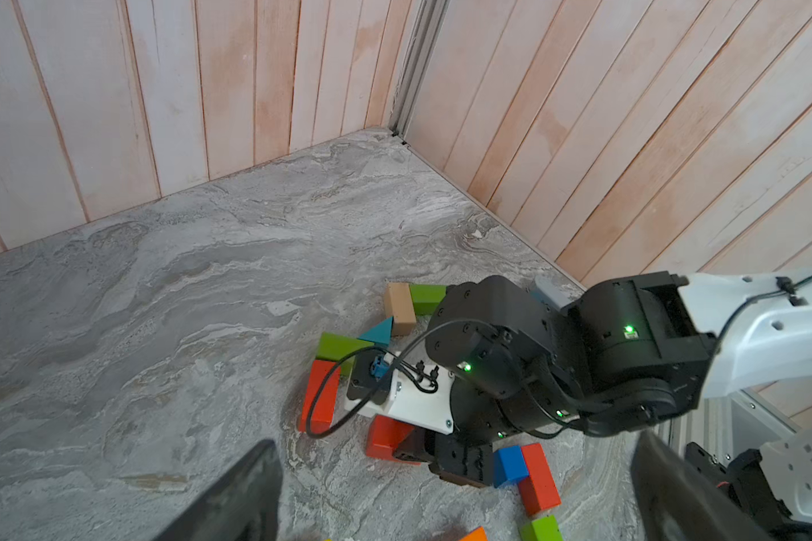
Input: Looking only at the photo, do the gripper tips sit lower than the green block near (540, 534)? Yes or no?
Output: No.
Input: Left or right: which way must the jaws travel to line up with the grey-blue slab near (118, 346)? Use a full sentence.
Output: From the hand's current position, the grey-blue slab near (118, 346) is to the left.
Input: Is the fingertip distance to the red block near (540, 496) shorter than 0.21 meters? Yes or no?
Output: No.
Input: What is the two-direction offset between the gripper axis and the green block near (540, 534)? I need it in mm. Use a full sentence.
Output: In the gripper's frame, pointing the fingers straight at the green block near (540, 534) calls for a shift of 85 millimeters right and 340 millimeters down.
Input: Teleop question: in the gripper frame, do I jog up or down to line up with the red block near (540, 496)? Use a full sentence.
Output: To aim directly at the red block near (540, 496), the end effector must shift, in its own frame, down.
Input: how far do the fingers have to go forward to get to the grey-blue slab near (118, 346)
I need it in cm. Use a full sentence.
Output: Measured along the approach axis, the fingertips are short of the grey-blue slab near (118, 346) by 22.1 centimeters.
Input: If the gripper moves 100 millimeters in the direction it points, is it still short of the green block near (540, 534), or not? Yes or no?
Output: Yes.
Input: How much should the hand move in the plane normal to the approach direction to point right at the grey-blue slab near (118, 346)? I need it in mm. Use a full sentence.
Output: The sideways and vertical offset from the gripper's axis to the grey-blue slab near (118, 346) is 326 millimeters left and 171 millimeters down.
